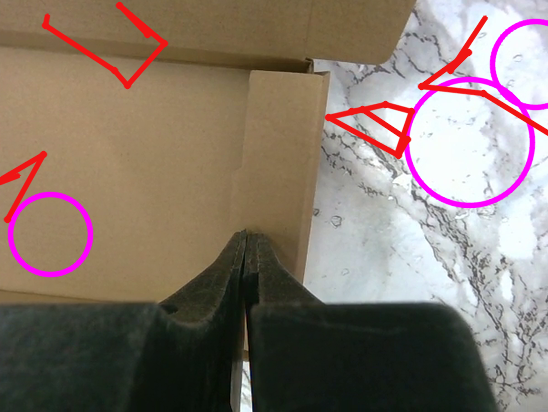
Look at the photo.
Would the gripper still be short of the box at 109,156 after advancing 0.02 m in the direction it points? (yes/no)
yes
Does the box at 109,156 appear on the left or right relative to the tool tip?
left
